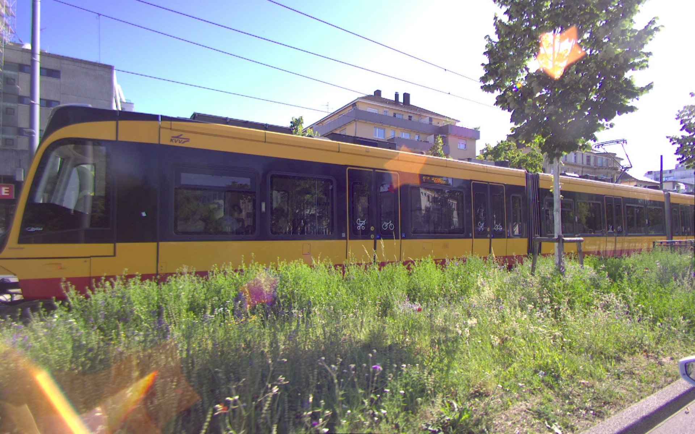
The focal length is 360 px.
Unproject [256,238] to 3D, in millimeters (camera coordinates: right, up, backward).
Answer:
(-1807, -340, -6860)

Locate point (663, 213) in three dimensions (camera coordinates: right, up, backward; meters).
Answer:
(15.46, 0.28, -17.61)

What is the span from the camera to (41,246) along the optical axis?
17.1 ft

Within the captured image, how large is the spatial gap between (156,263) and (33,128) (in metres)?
2.54

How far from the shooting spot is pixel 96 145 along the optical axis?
18.1 ft

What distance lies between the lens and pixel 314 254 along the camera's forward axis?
24.6ft

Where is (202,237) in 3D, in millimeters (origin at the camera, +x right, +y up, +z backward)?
(-2599, -311, -6286)

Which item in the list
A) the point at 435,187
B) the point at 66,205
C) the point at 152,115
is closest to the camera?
the point at 66,205

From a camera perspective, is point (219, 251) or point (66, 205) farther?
point (219, 251)

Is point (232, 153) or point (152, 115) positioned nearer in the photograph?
point (152, 115)

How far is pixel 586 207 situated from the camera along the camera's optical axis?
44.7ft

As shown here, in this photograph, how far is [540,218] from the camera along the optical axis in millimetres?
12439

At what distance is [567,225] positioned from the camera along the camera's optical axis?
1342 centimetres

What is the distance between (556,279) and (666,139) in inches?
406

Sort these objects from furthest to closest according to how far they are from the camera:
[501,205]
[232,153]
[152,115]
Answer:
[501,205] > [232,153] > [152,115]

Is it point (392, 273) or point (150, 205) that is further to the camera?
point (392, 273)

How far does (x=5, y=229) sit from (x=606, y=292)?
8906 millimetres

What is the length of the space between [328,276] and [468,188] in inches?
210

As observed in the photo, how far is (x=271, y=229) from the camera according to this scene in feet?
23.4

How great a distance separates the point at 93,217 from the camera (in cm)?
551

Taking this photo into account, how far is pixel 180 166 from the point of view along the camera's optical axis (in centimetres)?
623

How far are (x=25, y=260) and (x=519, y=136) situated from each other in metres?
7.98

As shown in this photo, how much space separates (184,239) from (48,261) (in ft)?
6.05
